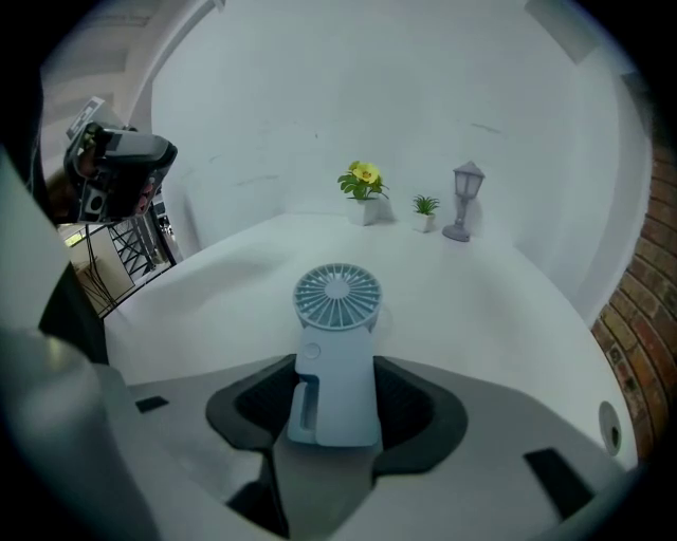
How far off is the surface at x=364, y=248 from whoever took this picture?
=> 293 millimeters
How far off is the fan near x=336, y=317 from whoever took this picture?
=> 107 millimeters
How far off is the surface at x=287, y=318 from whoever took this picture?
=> 155 millimeters
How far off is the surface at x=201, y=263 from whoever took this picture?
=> 255 millimeters
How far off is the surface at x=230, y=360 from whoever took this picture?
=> 112 millimeters
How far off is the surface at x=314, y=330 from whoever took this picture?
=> 103 millimeters
